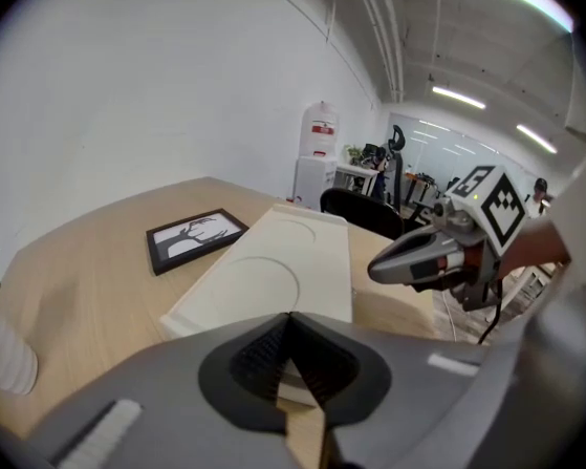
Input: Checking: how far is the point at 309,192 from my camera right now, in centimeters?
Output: The distance between the lens and the point at 309,192 is 143.8 cm.
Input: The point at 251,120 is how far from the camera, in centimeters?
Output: Measured from the camera, the point at 251,120 is 82.6 cm away.
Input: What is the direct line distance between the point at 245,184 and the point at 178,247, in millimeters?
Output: Taking depth into account, the point at 245,184 and the point at 178,247 are 837 mm apart.
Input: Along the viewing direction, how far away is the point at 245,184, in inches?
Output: The point at 245,184 is at a depth of 39.4 in.
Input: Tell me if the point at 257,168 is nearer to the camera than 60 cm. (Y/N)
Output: N
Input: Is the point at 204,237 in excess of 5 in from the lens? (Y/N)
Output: Y
